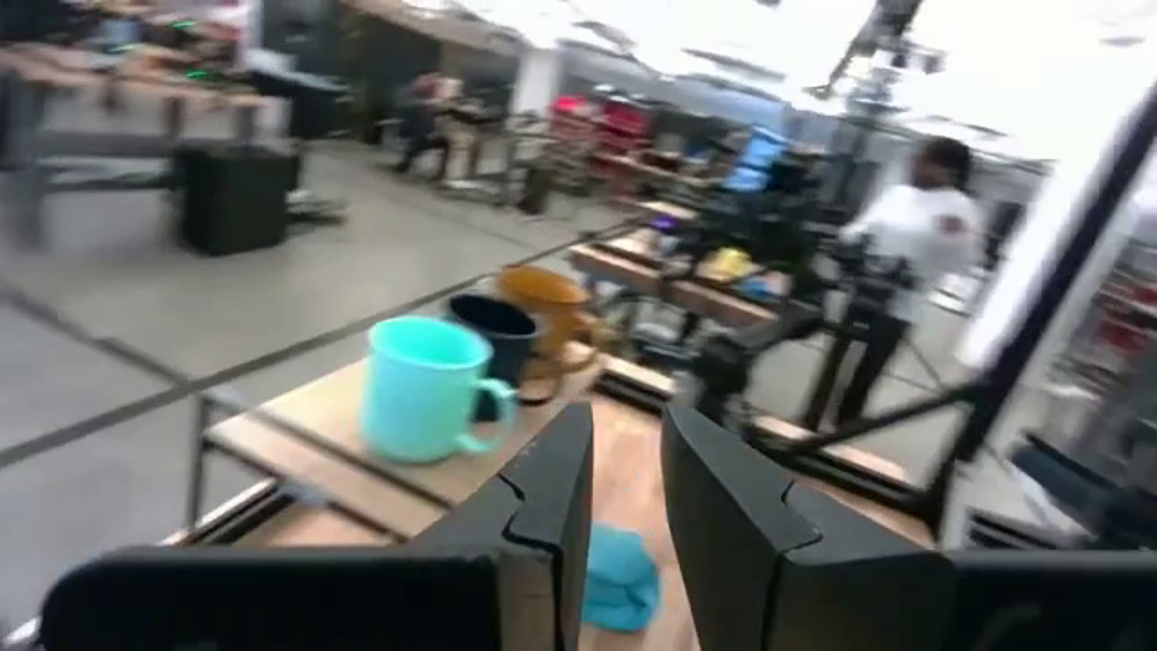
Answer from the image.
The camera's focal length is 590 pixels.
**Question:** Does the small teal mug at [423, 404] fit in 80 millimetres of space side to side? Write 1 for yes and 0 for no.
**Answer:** 0

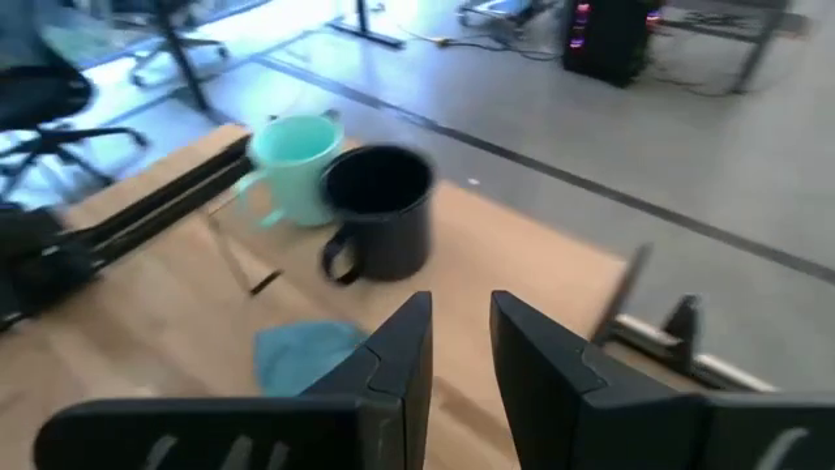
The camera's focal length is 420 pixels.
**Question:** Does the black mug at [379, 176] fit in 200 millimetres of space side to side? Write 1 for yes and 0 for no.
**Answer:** 1

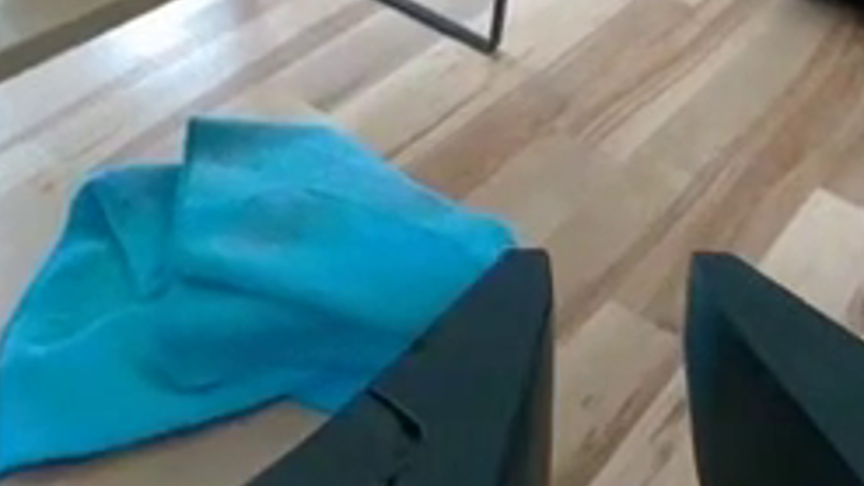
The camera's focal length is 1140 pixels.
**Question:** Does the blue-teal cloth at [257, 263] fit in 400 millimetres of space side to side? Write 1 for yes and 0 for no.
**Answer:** 1

